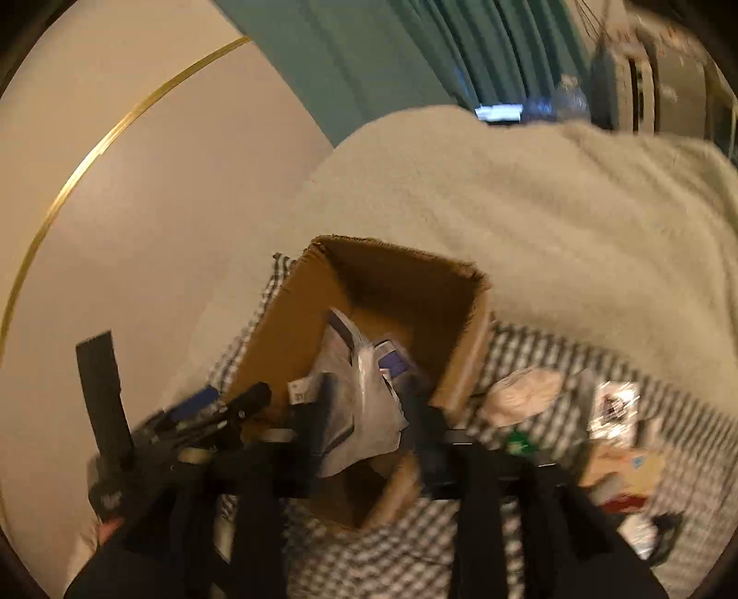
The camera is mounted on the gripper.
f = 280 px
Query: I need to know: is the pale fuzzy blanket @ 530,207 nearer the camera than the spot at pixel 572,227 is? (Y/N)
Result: N
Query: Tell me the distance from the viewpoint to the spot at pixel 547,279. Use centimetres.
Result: 32.7
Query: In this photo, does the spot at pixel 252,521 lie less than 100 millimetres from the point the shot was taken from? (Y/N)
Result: Y
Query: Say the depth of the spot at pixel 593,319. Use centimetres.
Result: 27.0
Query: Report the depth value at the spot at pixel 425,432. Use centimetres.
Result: 8.6
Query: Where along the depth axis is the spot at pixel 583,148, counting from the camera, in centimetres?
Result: 36.4
